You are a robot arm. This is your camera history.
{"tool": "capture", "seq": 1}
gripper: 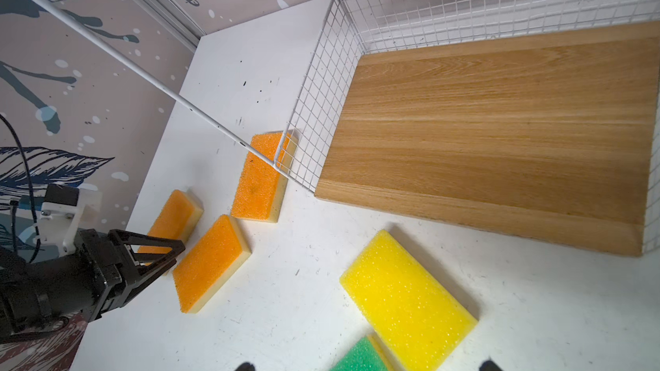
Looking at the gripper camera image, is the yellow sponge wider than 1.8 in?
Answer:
Yes
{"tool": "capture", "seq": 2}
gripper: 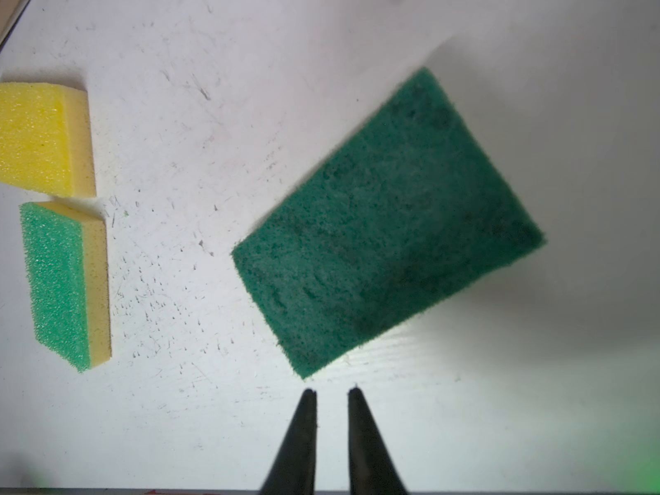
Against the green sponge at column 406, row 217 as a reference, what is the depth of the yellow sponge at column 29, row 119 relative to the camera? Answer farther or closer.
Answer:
farther
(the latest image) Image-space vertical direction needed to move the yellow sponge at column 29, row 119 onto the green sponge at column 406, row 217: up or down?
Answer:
down
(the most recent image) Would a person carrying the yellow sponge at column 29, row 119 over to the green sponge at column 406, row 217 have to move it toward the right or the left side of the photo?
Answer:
right
